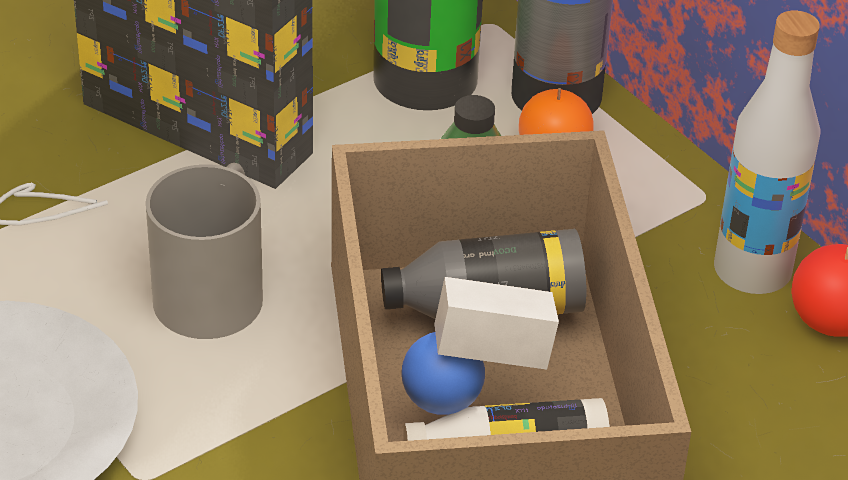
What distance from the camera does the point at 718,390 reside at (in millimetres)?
1555

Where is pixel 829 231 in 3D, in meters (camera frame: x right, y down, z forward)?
(0.381, -0.008, 2.028)

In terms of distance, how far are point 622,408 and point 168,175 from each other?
0.366 meters

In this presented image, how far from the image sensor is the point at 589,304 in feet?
5.287

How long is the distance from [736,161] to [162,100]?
46.1 cm

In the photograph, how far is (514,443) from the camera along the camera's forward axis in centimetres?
134.7

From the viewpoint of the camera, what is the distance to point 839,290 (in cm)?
155.7

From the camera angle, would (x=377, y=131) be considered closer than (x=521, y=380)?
No

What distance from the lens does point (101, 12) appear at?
1.691m

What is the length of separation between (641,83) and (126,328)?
30.82 inches

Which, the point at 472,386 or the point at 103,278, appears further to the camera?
the point at 103,278

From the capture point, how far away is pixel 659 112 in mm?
2183

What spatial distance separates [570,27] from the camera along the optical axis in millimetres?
1709

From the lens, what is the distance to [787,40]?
149.3cm

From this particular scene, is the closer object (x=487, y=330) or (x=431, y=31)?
(x=487, y=330)

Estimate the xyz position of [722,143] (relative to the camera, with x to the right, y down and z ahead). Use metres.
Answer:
(0.292, -0.095, 2.114)

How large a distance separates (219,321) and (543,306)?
0.261 metres

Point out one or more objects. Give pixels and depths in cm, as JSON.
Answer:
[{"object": "bottle", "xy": [771, 166], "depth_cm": 154.8}, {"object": "mug", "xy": [211, 267], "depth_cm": 152.9}]
